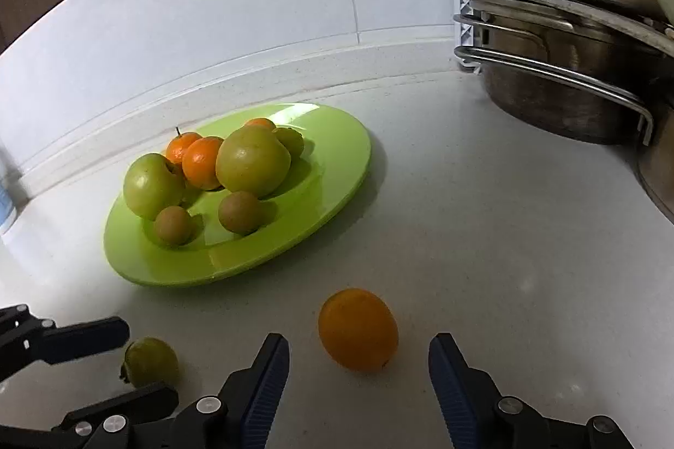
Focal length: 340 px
Input: Given a maximum jaw aperture of 60 millimetres, is the orange at pixel (358, 331) narrow enough to be grasped between the jaws?
A: Yes
B: No
Output: A
Input: Judging by the image, which way, down or up, should the green plate at pixel (324, 178) go to reach the orange at pixel (358, 331)?
A: down
B: up
Output: A
Input: The orange at pixel (358, 331) stays put; to reach it, must the green plate at pixel (324, 178) move farther from the camera or closer to it?
A: closer
B: farther
Output: A
